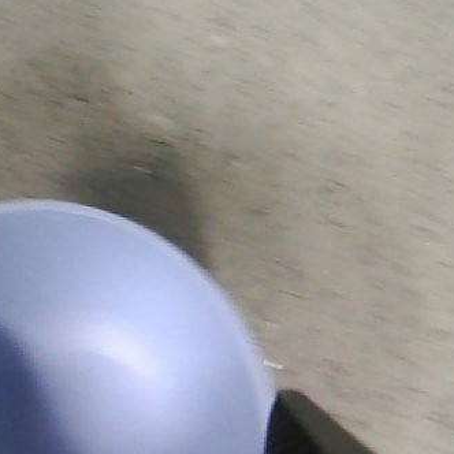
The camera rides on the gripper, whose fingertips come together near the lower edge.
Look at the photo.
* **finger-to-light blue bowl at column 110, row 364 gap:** 14.3cm.
